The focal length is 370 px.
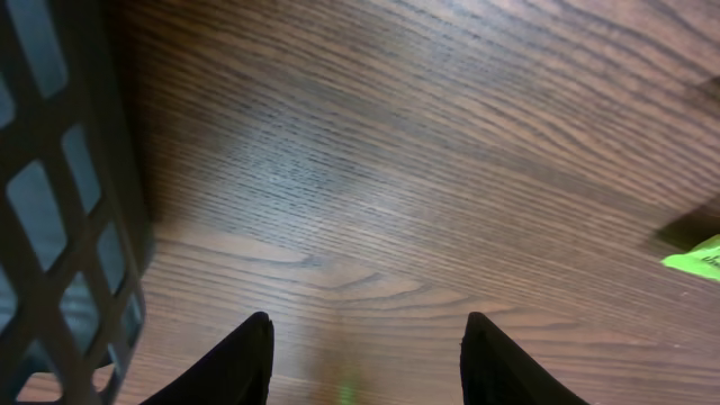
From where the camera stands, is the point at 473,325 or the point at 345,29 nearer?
the point at 473,325

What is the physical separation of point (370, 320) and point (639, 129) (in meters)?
0.176

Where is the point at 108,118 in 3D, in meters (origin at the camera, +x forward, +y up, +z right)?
(0.141, 0.033, -0.098)

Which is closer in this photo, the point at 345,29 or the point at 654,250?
the point at 345,29

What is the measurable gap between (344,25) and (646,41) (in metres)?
0.116

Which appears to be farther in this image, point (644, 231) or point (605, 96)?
point (644, 231)

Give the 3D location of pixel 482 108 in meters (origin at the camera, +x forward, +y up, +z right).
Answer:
(0.155, 0.040, 0.051)

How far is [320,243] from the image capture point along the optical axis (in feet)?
0.648

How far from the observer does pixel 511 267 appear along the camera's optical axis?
0.209 m

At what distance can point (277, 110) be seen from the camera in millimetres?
155

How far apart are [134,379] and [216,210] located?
187mm

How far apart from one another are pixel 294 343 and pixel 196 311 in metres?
0.068

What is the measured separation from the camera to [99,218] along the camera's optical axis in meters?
0.132

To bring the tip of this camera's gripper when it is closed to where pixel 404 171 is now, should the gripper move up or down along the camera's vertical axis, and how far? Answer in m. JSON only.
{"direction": "up", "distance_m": 0.049}

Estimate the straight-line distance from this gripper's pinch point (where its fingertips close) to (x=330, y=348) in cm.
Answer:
17.3

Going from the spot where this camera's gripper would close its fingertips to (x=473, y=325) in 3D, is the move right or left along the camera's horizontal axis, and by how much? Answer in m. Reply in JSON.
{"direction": "right", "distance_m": 0.026}

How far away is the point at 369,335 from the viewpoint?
9.64 inches

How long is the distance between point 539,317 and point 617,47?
165 millimetres

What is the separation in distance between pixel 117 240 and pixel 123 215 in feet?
0.041

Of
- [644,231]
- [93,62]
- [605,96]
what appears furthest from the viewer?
[644,231]

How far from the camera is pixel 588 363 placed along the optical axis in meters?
0.266

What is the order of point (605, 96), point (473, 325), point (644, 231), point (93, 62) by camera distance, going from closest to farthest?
point (473, 325) < point (93, 62) < point (605, 96) < point (644, 231)

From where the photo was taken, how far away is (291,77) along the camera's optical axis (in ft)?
0.482

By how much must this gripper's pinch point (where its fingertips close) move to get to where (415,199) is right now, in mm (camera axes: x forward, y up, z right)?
(86, 36, 28)

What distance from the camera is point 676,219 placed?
0.623ft

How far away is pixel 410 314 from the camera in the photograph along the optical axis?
232 millimetres

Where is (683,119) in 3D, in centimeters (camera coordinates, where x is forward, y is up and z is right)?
(15.8, 3.7, 14.1)
